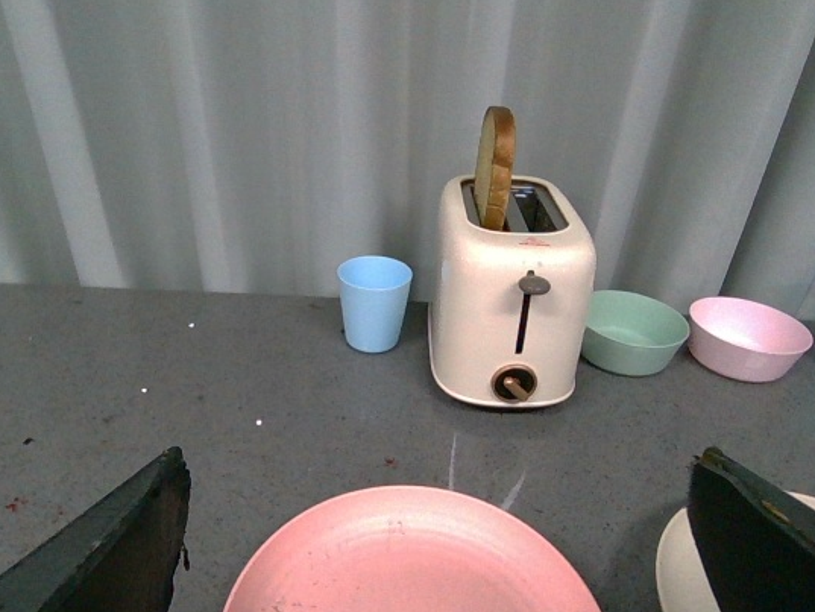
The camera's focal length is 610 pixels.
Ignoring sideways offset, the pink plate at (413, 599) is ahead of the fingertips along the tool axis by 0.183 meters.
From the wrist cam's viewpoint, getting the tool on the pink plate at (413, 599) means going down.
